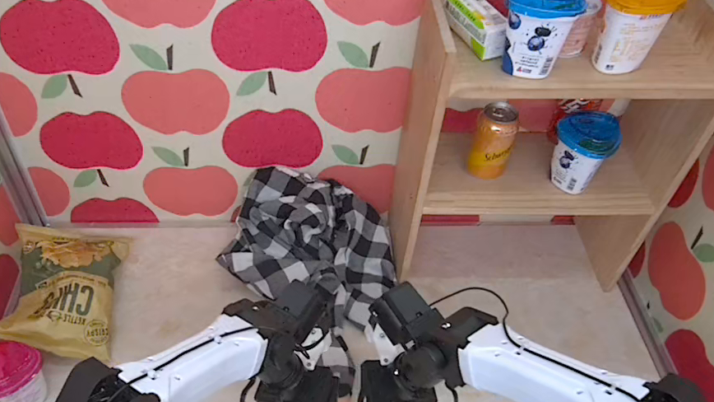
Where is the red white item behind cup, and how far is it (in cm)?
(616, 106), 106.5 cm
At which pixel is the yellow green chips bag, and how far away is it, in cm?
(66, 278), 104.1 cm
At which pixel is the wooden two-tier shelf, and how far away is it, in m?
(690, 67), 0.829 m
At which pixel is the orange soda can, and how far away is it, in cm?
(494, 129), 93.2 cm
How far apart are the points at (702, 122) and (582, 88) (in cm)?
19.9
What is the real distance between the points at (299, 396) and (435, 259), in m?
0.503
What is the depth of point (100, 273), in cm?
108.3
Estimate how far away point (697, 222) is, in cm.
100.4
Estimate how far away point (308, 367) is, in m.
0.839
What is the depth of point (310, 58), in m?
1.002
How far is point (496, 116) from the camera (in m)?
0.934
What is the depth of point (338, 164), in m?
1.163
